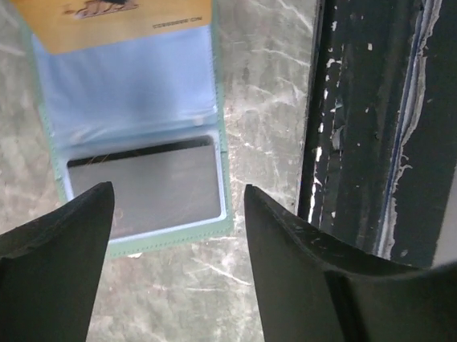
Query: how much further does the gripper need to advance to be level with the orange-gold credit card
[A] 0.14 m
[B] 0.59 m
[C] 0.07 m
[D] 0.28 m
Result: [C] 0.07 m
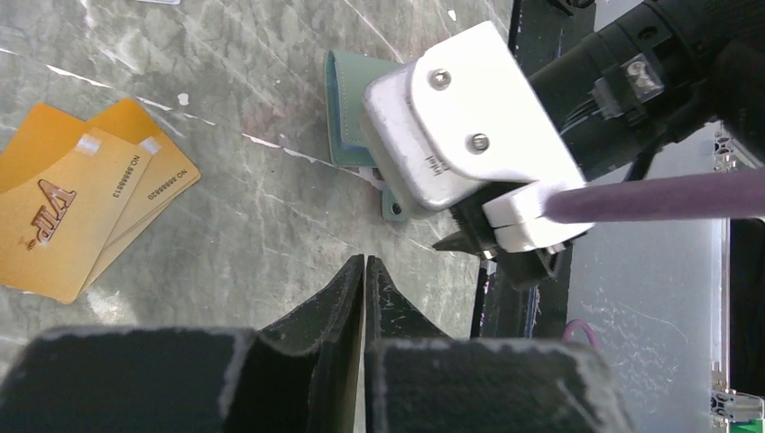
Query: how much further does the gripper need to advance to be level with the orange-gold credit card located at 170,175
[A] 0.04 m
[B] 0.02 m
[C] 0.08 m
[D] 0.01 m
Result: [C] 0.08 m
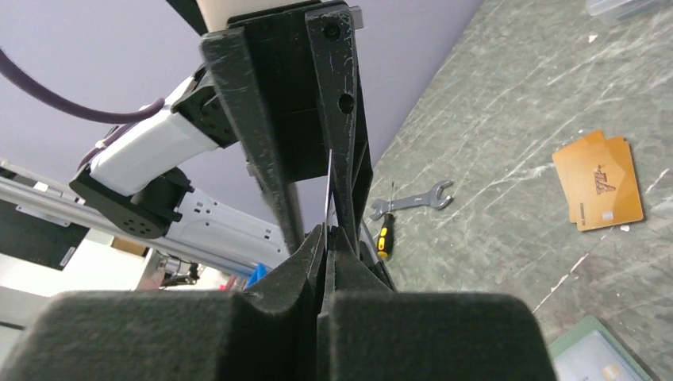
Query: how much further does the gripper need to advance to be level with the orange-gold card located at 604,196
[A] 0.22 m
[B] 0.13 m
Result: [B] 0.13 m
